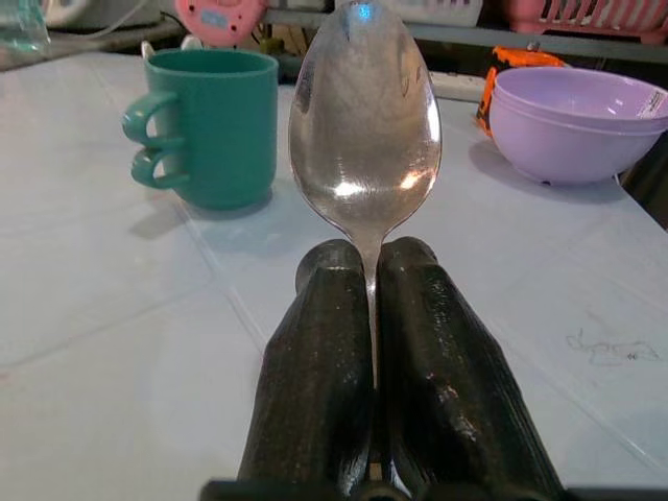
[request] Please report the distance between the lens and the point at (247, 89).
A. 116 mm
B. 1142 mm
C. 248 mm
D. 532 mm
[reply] C. 248 mm
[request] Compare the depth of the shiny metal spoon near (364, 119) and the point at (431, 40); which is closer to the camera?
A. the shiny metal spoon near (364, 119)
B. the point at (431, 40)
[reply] A. the shiny metal spoon near (364, 119)
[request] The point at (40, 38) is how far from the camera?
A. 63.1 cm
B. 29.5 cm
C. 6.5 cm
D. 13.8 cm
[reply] A. 63.1 cm
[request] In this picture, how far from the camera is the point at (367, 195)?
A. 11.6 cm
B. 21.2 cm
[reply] A. 11.6 cm
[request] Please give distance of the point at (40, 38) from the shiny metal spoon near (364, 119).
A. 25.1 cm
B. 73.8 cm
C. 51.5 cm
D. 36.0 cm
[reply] B. 73.8 cm
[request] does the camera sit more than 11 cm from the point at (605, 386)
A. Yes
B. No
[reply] A. Yes
